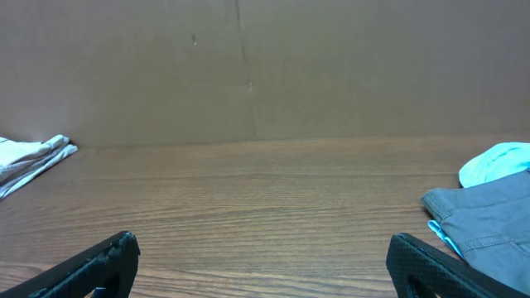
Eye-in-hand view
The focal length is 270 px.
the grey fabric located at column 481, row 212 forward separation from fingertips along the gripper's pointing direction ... 19 centimeters
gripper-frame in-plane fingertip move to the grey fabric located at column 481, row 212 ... right by 26 centimeters, then down by 13 centimeters
